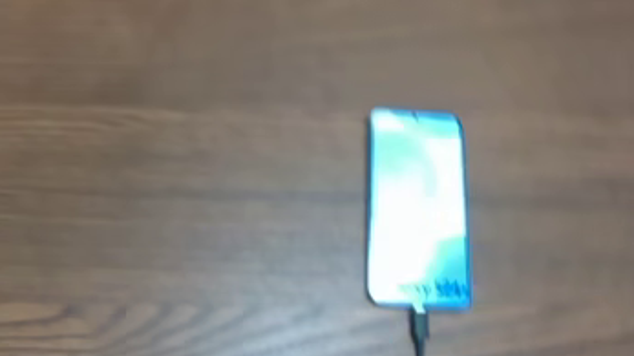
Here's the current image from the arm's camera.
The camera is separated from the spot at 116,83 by 18.8 inches.
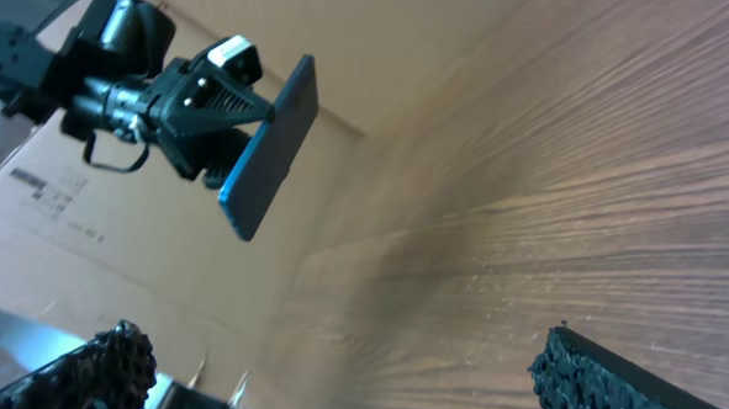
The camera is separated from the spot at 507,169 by 16.7 inches.
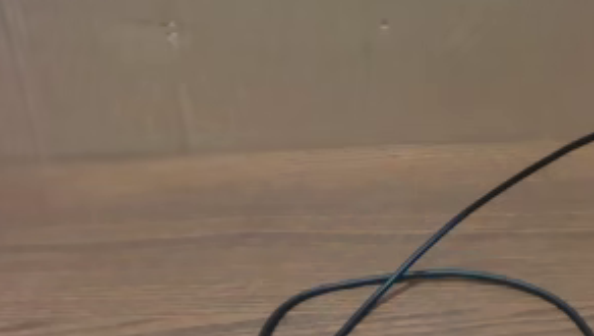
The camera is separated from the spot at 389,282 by 16.7 inches.
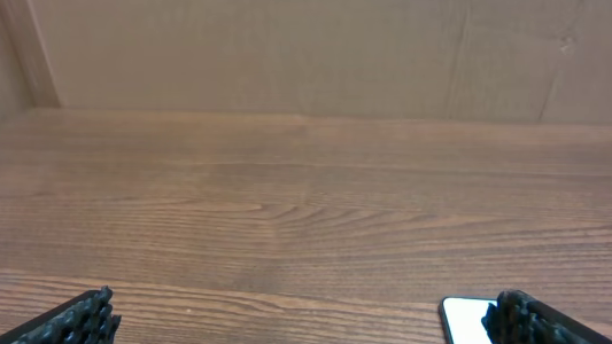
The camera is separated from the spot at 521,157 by 19.7 inches.
